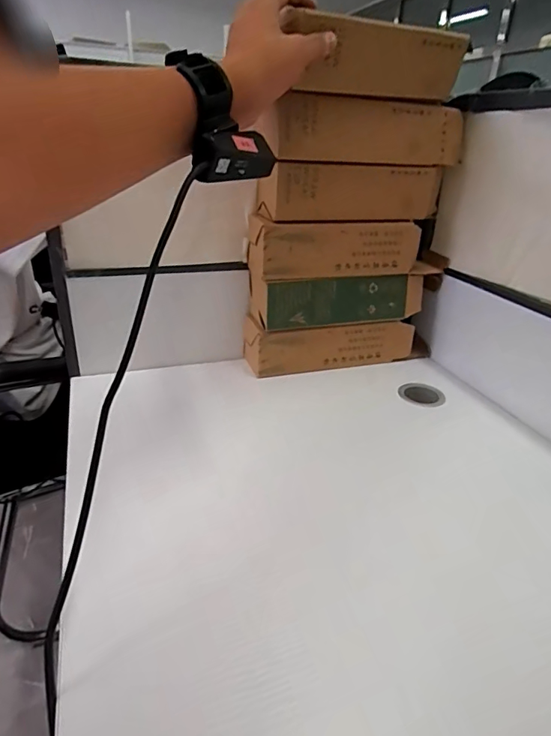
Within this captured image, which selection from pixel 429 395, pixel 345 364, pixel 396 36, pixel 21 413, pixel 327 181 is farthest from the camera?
pixel 21 413

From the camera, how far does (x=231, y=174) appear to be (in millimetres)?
356

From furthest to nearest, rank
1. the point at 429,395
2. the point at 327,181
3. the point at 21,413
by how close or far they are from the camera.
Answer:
the point at 21,413, the point at 429,395, the point at 327,181

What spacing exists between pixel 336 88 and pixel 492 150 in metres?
0.208

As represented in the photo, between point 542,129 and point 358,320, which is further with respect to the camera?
point 358,320

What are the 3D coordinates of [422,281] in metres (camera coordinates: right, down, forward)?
(0.205, -0.120, 0.648)

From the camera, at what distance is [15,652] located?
3.481ft

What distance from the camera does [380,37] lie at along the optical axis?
0.459 metres

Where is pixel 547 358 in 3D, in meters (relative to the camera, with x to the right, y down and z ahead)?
(0.385, -0.014, 0.658)

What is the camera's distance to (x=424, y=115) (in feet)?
1.778

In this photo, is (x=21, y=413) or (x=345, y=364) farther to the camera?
(x=21, y=413)

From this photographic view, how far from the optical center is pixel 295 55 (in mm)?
397

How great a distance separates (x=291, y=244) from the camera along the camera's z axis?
55.9cm

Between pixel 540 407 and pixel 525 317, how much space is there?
0.443ft

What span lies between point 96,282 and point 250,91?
0.299 m

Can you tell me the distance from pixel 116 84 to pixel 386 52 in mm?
315

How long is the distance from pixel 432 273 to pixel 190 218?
341 mm

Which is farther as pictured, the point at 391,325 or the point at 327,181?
the point at 391,325

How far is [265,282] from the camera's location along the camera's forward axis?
0.572 meters

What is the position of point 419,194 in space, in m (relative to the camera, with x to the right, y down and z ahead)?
(0.183, -0.220, 0.591)

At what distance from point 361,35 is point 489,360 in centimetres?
46.3

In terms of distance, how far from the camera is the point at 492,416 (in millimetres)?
562

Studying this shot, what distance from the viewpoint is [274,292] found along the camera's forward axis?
578mm
